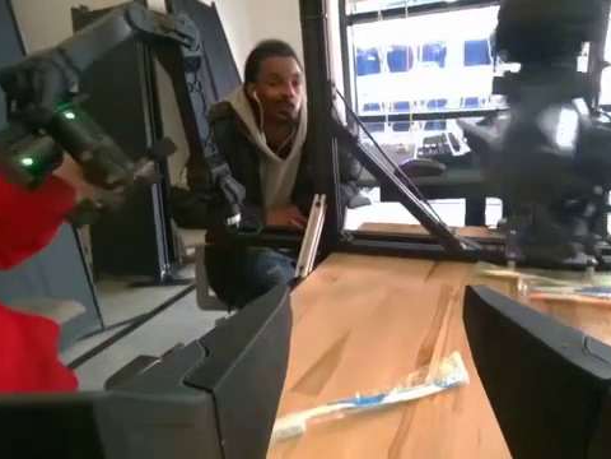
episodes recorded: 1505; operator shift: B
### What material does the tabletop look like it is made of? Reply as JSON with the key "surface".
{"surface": "wood"}

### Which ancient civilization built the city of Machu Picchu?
Machu Picchu was built by the Inca civilization.

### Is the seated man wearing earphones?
Yes, he has white earphones with a wire hanging down.

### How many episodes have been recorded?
1505 episodes

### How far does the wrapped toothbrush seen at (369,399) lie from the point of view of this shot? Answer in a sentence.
The camera sees the wrapped toothbrush seen at (369,399) at a depth of 37.7cm.

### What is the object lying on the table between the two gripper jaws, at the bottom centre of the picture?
A wrapped toothbrush

